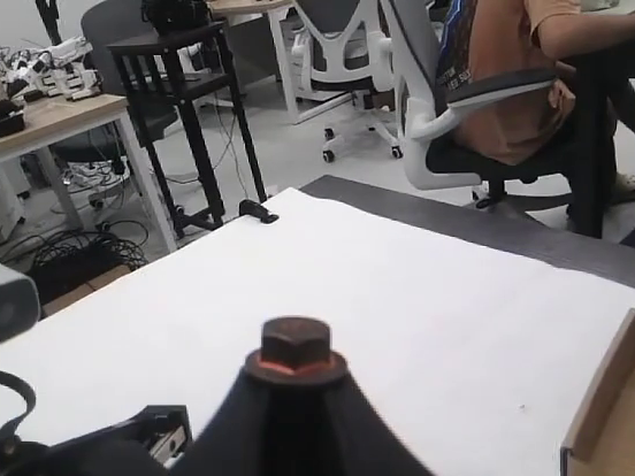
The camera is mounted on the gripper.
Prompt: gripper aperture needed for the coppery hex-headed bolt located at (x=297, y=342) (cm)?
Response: 1.3 cm

